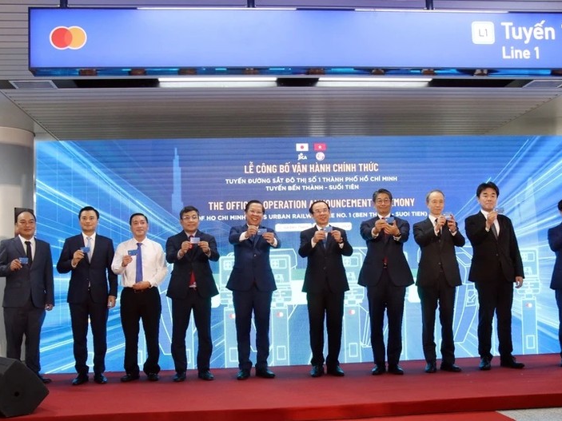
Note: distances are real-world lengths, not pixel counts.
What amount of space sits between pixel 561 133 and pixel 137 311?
5.67m

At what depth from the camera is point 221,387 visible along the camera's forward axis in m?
5.18

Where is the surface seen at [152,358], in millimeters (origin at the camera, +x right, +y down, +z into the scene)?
(-1101, 1266, 5684)

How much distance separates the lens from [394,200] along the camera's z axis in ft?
23.5

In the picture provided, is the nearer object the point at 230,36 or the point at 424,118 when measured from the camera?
the point at 230,36

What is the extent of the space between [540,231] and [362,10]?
14.5 ft

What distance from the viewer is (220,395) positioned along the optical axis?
484 centimetres

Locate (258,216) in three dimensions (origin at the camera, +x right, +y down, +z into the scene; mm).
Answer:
(-192, 55, 5688)

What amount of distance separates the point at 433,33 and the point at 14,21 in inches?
106

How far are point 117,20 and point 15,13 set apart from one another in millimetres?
1044

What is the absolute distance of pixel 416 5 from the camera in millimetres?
4337

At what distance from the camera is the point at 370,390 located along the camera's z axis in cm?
486

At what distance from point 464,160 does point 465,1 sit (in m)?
3.02

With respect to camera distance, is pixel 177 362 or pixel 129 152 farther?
pixel 129 152

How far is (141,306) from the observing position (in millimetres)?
5670

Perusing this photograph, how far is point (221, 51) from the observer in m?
3.71

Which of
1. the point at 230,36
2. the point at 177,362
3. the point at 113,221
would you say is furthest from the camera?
the point at 113,221

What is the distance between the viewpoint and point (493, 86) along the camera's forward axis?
156 inches

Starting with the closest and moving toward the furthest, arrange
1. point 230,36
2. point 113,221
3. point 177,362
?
1. point 230,36
2. point 177,362
3. point 113,221

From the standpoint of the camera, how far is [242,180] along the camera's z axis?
709 centimetres

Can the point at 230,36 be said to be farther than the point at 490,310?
No

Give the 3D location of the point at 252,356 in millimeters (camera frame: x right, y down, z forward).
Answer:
(-298, 1517, 6870)

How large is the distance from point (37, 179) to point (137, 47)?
384cm
